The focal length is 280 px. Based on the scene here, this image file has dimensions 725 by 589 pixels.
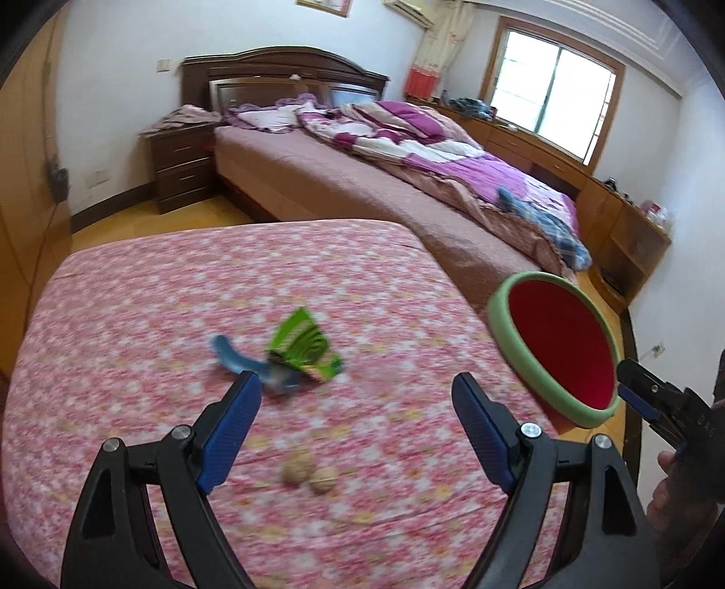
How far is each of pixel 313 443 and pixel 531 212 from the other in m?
0.817

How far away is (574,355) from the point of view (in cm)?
35.8

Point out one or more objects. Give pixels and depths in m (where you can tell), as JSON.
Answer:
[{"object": "blue wrapper", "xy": [235, 358], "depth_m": 0.200}, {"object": "dark nightstand", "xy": [181, 163], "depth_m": 1.246}, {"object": "green wrapper", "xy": [301, 345], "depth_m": 0.227}, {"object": "pink floral table", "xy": [136, 317], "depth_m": 0.213}, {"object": "purple quilt", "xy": [408, 150]}]

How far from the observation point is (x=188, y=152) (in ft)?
4.062

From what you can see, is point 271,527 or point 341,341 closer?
point 271,527

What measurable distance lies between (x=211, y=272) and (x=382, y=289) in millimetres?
195

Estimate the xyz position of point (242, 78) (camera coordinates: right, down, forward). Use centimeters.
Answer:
(-80.7, -153.1, 133.8)

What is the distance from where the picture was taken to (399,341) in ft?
0.850

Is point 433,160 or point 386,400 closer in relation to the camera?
point 386,400

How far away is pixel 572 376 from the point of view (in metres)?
0.356

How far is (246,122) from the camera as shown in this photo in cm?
138.1

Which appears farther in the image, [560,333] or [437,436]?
[560,333]

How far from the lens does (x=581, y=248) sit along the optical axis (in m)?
0.683

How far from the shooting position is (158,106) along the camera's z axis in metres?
1.091

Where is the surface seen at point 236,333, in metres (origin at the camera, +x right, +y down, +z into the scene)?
(-0.109, 0.030, 0.231)

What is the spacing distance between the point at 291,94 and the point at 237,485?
2327 millimetres

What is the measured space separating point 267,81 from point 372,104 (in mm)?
835

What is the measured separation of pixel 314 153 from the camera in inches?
41.79
